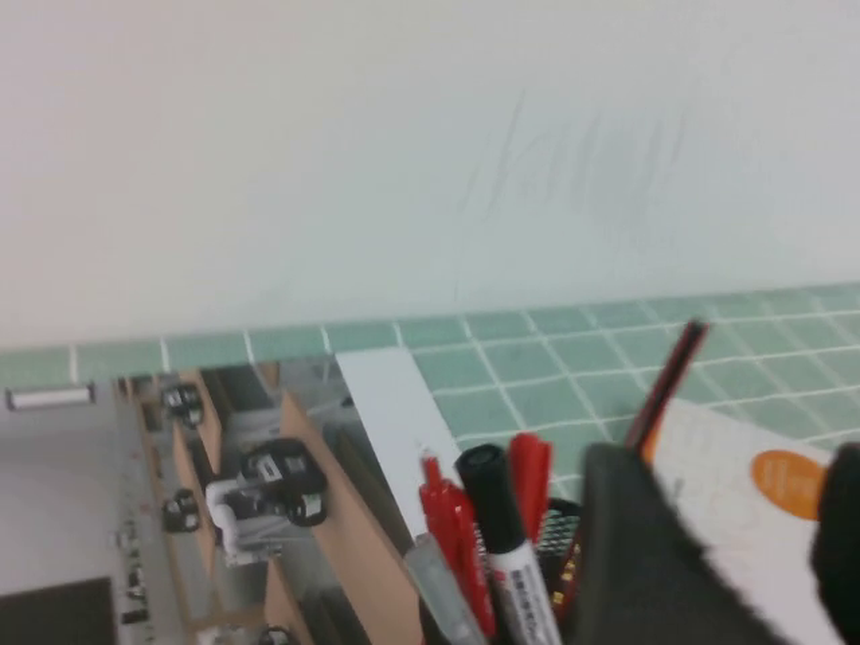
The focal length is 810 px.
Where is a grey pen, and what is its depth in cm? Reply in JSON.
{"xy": [450, 594], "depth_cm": 23.9}
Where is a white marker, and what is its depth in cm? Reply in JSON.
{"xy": [509, 551], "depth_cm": 25.4}
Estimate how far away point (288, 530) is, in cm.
39.6
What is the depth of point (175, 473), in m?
0.42
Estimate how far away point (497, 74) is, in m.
0.45
